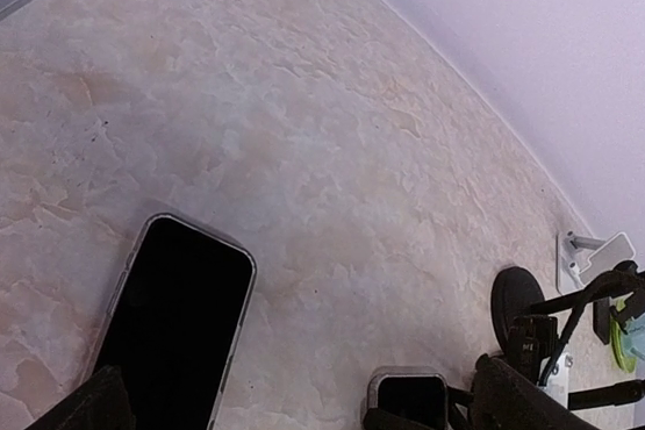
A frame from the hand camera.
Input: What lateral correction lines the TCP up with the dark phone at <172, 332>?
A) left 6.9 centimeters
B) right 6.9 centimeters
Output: A)
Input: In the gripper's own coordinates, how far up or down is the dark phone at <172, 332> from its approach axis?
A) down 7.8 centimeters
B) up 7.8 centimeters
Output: A)
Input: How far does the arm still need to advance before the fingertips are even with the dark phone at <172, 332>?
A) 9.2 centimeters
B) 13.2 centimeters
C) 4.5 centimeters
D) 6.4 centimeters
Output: A)
